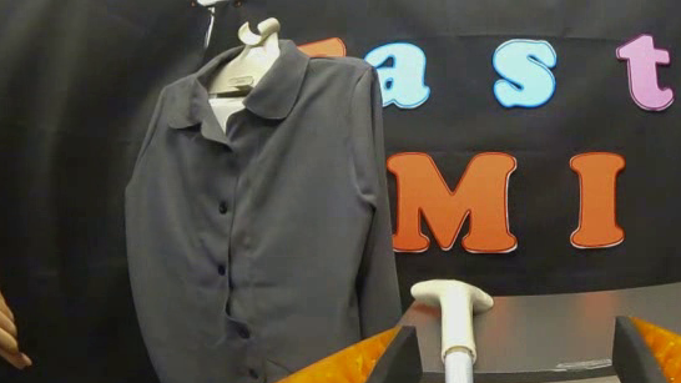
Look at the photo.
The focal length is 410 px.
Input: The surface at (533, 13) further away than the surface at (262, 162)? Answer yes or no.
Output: yes
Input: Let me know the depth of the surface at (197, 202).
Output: The surface at (197, 202) has a depth from the camera of 0.623 m.
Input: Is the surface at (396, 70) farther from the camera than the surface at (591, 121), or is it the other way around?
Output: Of the pair the surface at (396, 70) and the surface at (591, 121), the one farther out is the surface at (396, 70).
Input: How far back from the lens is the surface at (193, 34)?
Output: The surface at (193, 34) appears at a camera distance of 1.603 m.
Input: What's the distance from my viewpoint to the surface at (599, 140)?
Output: The distance from the camera to the surface at (599, 140) is 1.046 m.
